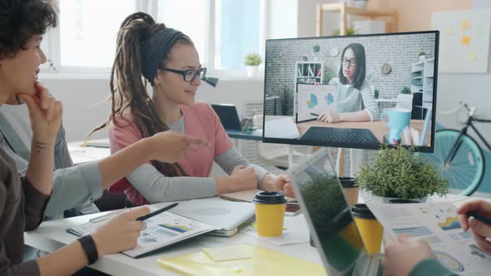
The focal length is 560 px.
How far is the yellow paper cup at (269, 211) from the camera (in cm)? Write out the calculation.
Edges: (269, 191), (269, 237)
Physical size: about 10.8 cm
Size in the image = 237 - 191 = 46 px
Distance = focal length * physical size / size in the image = 560 * 10.8 / 46 = 131.5 cm
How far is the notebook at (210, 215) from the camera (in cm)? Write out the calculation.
Edges: (172, 209), (248, 222)
Physical size: about 20.5 cm
Size in the image = sqrt((248 - 172)^2 + (222 - 209)^2) = 77 px
Distance = focal length * physical size / size in the image = 560 * 20.5 / 77 = 149.1 cm
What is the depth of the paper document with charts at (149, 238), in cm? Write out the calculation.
Edges: (66, 229), (215, 229)
Physical size: about 34.4 cm
Size in the image = 215 - 66 = 149 px
Distance = focal length * physical size / size in the image = 560 * 34.4 / 149 = 129.3 cm
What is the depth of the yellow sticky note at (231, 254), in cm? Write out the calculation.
Edges: (205, 254), (254, 250)
Physical size: about 10.3 cm
Size in the image = sqrt((254 - 205)^2 + (254 - 250)^2) = 49 px
Distance = focal length * physical size / size in the image = 560 * 10.3 / 49 = 117.7 cm
